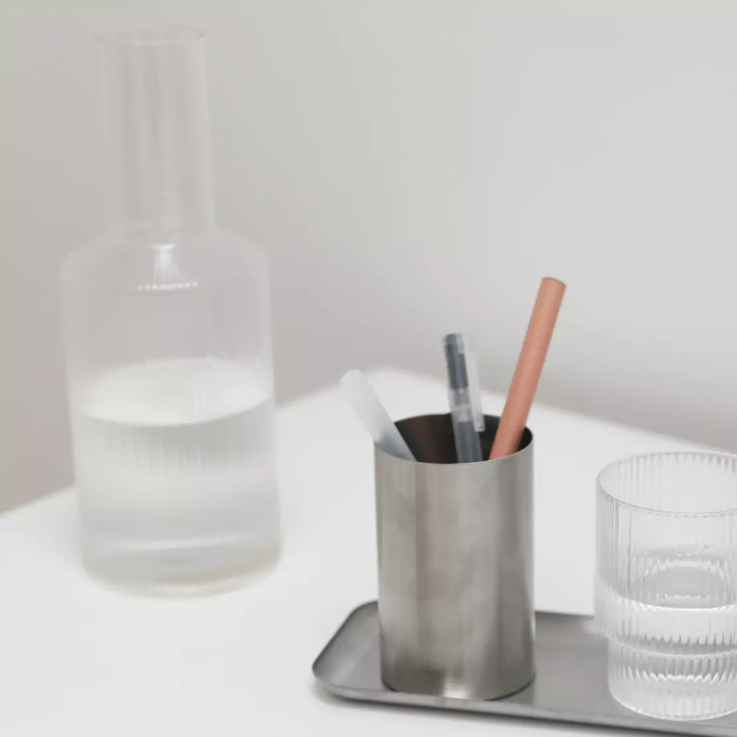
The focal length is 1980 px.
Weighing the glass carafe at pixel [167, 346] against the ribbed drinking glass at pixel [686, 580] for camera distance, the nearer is the ribbed drinking glass.
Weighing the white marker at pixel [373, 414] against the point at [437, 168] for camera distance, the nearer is the white marker at pixel [373, 414].
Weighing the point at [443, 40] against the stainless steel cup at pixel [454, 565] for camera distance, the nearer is the stainless steel cup at pixel [454, 565].
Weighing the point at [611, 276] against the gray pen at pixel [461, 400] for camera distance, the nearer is the gray pen at pixel [461, 400].
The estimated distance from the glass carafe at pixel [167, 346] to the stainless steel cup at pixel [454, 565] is 0.195 metres.
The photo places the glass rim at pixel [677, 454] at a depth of 0.834 metres.
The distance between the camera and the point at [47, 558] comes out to 0.940 metres.
